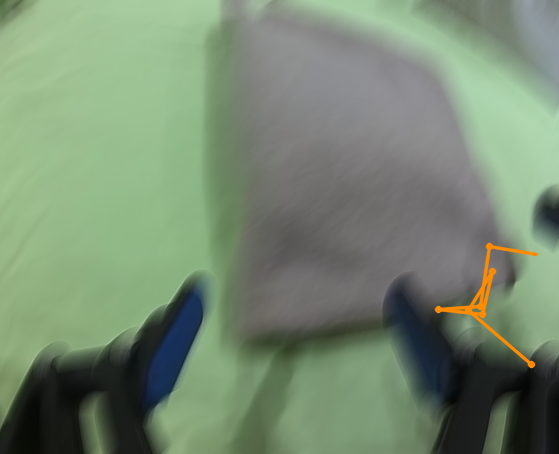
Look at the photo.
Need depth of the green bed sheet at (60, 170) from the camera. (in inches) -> approx. 7 in
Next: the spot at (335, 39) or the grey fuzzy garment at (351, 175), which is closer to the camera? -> the grey fuzzy garment at (351, 175)
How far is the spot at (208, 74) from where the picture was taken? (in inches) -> approx. 9 in
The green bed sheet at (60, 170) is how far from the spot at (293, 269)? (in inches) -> approx. 7 in
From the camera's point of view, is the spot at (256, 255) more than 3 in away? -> yep
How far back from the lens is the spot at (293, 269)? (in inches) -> approx. 6 in
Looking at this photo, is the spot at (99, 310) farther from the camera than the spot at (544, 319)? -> nope
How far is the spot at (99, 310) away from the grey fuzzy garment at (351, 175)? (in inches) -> approx. 6 in
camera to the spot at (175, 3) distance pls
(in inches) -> approx. 10 in
